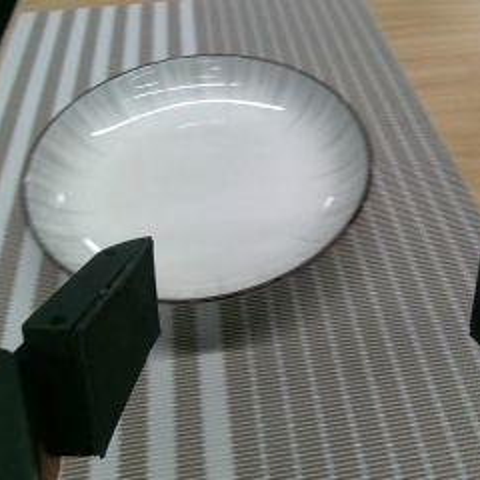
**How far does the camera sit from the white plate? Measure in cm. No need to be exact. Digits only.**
26

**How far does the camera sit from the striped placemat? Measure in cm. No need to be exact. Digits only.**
19

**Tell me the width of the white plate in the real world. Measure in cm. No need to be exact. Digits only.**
17

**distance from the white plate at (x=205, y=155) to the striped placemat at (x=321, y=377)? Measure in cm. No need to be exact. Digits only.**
15

